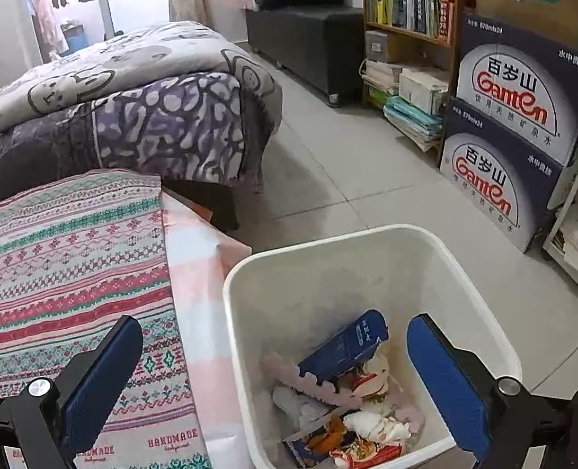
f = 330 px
Q1. Is the distance from the camera to the point at (439, 129) smaller than the distance from the camera to the point at (505, 229)? True or false?
A1. False

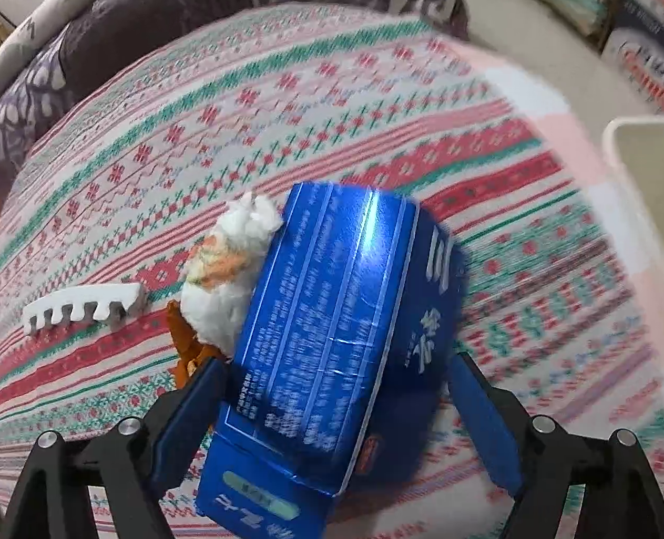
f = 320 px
Q2. Is the distance from the camera to the point at (478, 204) smaller than the distance from the camera to the point at (220, 64)? True or false?
A2. True

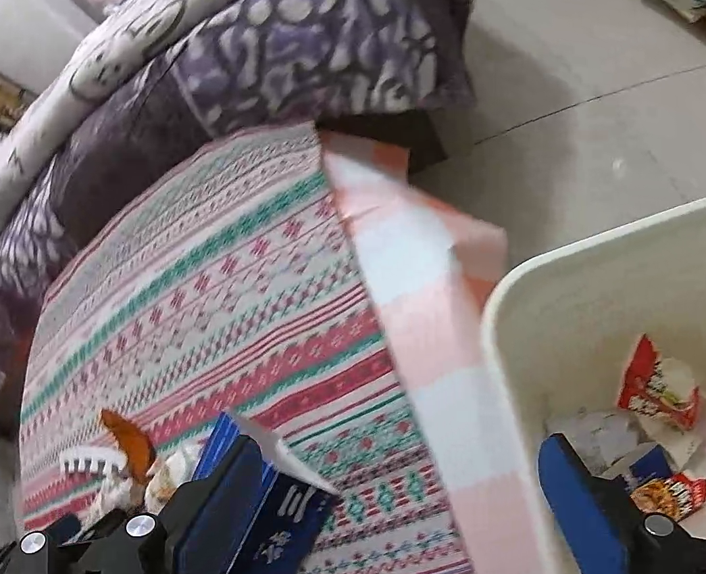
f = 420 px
Q3. Is the distance from the camera to the point at (413, 341) smaller than the distance from the camera to the point at (503, 30)? True or false?
A3. True

